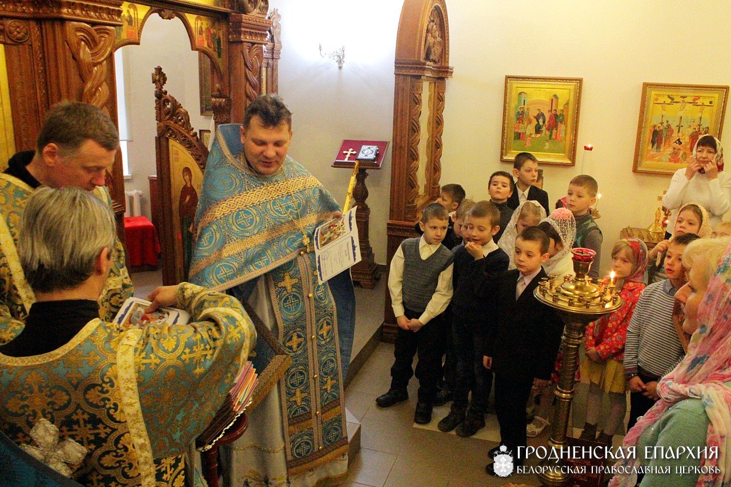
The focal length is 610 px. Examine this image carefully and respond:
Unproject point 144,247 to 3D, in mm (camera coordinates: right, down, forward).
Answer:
(-2628, 47, 7211)

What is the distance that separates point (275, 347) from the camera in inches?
111

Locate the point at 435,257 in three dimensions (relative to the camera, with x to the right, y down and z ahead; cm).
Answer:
(46, 9, 397)

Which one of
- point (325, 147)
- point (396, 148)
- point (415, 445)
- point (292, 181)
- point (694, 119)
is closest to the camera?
point (292, 181)

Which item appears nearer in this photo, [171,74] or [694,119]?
[694,119]

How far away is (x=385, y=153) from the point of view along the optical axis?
7082 mm

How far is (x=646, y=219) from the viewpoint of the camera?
6.59 m

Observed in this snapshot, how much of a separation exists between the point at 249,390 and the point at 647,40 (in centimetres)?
593

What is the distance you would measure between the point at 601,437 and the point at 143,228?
18.0 feet

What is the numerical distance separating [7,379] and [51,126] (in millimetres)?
879

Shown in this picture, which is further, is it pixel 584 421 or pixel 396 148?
pixel 396 148

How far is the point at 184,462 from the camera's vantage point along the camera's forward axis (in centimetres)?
168

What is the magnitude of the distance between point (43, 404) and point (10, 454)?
0.42 ft

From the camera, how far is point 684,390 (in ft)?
5.69

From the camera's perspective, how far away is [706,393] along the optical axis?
1658 mm

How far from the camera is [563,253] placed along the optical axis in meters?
3.77

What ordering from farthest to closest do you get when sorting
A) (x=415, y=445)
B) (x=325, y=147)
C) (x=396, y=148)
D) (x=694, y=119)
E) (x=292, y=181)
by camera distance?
(x=325, y=147)
(x=694, y=119)
(x=396, y=148)
(x=415, y=445)
(x=292, y=181)

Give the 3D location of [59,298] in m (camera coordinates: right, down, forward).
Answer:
(-0.69, 0.12, 1.38)

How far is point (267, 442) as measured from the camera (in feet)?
9.69

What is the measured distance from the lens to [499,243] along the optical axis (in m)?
4.41

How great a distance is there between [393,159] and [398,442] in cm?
234

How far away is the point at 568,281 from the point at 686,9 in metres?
4.91

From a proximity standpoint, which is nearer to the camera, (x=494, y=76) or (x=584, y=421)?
(x=584, y=421)
